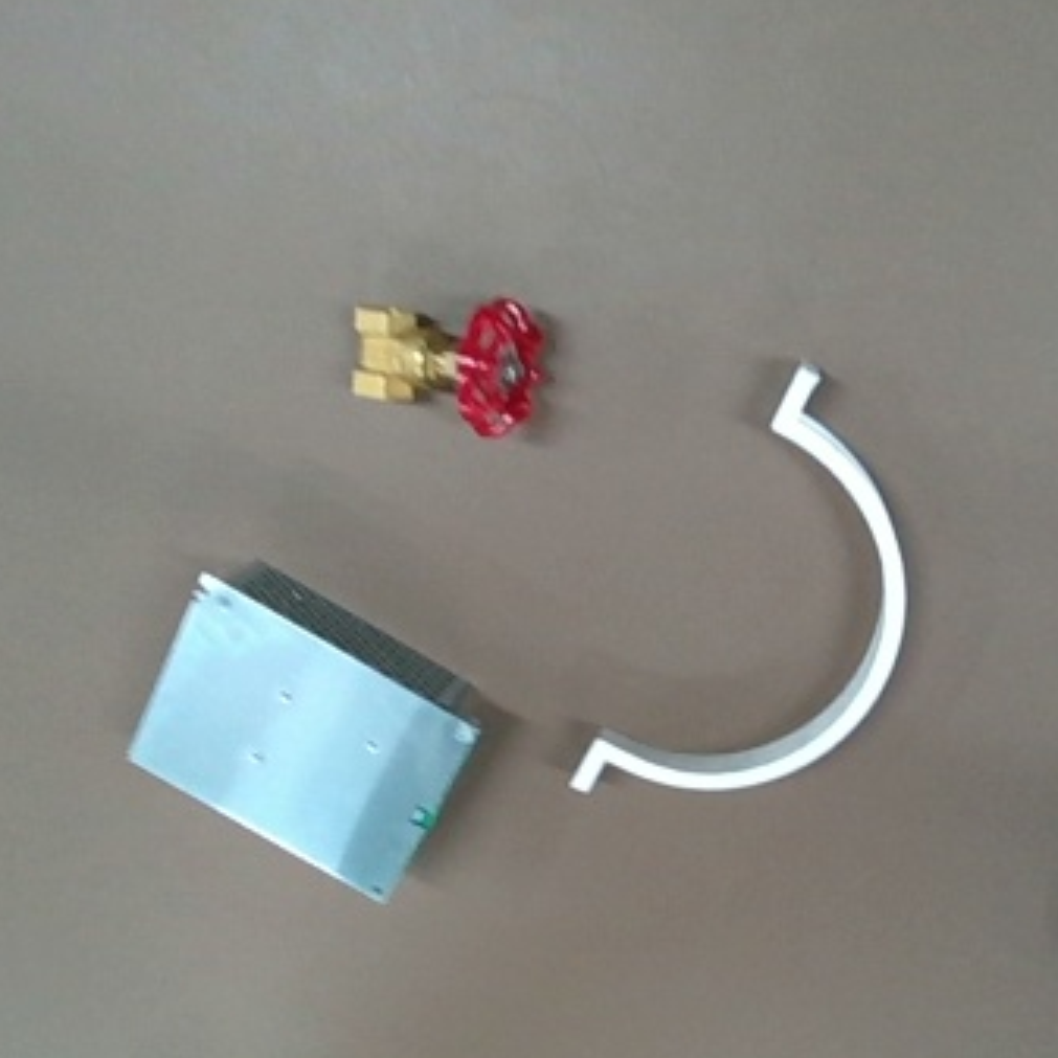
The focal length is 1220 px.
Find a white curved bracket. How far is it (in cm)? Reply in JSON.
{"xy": [745, 767], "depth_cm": 51.2}
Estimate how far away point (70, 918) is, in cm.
60.6
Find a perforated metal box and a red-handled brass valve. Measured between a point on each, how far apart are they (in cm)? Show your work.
Perforated metal box: at (293, 714), depth ~ 51.0 cm
Red-handled brass valve: at (412, 359), depth ~ 46.9 cm
Difference across the image ~ 15.0 cm
Depth difference = 51.0 - 46.9 = 4.1 cm
Straight-line distance = sqrt(difference across the image**2 + depth difference**2) = sqrt(15.0**2 + 4.1**2) = 15.6 cm
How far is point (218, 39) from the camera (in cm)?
46.5
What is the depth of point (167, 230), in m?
0.49
